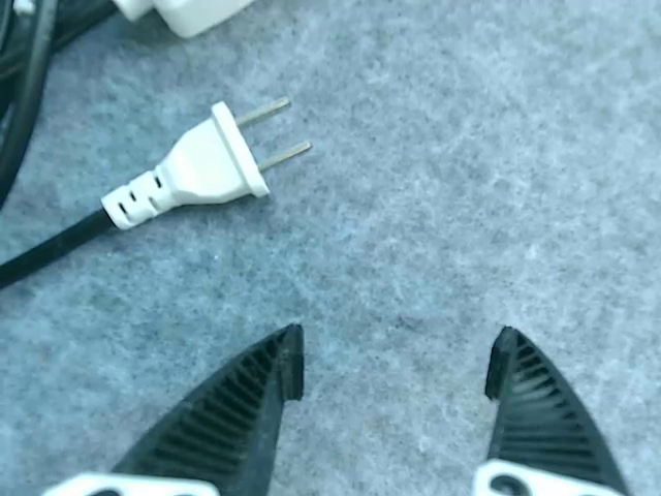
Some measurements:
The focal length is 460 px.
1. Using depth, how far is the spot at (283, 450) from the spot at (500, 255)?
79 millimetres.
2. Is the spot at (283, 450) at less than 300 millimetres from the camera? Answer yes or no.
Yes.
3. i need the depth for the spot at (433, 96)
130 millimetres.
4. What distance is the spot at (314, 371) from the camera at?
124 millimetres.
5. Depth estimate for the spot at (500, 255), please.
130 millimetres.
